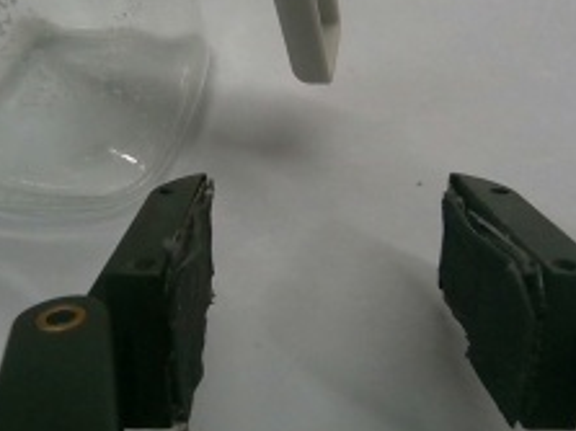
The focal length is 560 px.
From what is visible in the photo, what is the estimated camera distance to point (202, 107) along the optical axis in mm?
155

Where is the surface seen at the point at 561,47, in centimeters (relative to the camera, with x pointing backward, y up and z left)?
(-15.1, 4.6, -7.4)

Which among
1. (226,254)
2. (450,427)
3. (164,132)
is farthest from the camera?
(164,132)

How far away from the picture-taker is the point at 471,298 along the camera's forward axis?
0.09 meters

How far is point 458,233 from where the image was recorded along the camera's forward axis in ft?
0.30

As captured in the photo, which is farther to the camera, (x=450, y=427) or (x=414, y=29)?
(x=414, y=29)

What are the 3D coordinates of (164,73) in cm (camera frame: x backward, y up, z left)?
(-16.4, 4.2, 3.7)

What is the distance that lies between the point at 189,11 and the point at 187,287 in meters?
0.13

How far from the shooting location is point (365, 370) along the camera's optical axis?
0.11m

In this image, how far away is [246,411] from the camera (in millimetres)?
112

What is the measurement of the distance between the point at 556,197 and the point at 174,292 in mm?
95

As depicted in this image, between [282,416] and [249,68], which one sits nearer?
[282,416]

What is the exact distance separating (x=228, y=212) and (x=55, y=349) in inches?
3.02

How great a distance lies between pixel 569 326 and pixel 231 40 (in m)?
0.13

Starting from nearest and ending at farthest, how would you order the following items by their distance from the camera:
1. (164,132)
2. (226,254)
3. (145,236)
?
(145,236), (226,254), (164,132)

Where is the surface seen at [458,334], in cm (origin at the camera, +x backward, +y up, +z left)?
(-11.5, -2.4, -3.4)

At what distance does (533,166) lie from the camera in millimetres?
133

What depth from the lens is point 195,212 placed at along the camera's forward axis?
0.09m

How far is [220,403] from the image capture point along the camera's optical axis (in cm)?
11.3

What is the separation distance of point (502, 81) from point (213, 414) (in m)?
0.11

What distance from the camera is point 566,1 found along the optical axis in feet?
0.52

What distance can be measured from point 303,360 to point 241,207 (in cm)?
4.0
